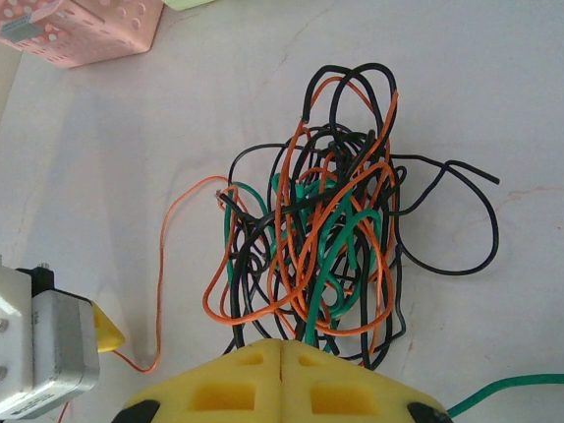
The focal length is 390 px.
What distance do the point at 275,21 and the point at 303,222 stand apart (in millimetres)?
182

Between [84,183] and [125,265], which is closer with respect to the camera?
[125,265]

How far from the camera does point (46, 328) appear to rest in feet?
0.503

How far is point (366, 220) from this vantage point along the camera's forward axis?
0.154m

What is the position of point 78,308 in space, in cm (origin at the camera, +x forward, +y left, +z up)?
(17.1, 9.2, -4.4)

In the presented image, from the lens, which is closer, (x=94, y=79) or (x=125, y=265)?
(x=125, y=265)

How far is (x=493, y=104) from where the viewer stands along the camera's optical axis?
0.557 feet

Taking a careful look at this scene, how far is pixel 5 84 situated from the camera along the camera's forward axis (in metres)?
0.677

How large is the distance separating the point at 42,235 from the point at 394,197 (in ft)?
1.256

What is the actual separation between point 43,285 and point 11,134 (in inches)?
19.44

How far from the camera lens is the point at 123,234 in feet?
1.032

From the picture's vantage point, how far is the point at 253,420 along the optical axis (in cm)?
5.8

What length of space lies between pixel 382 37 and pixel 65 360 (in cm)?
21.8

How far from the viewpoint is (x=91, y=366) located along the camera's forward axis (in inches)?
6.35

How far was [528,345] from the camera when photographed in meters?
0.141

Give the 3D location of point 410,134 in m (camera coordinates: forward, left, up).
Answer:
(0.189, -0.062, 0.037)

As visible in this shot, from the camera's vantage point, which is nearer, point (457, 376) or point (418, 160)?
point (457, 376)

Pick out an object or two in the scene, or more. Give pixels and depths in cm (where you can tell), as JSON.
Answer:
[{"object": "orange strand", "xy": [161, 252]}, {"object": "green strand", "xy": [525, 383]}, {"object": "white table", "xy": [515, 73], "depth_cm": 16.8}, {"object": "cables", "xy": [318, 230]}]
